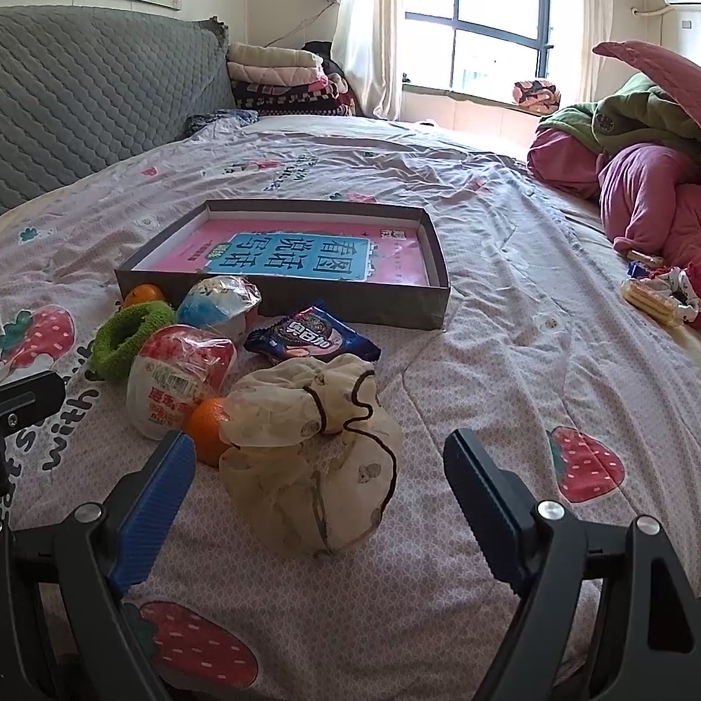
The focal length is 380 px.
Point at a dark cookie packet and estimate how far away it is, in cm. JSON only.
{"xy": [311, 337], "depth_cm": 24.9}
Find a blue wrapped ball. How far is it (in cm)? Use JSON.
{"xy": [219, 300], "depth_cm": 24.4}
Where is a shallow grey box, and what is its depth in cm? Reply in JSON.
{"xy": [439, 297], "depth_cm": 28.5}
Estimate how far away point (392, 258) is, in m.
0.397
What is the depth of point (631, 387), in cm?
23.4
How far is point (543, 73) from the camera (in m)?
2.433
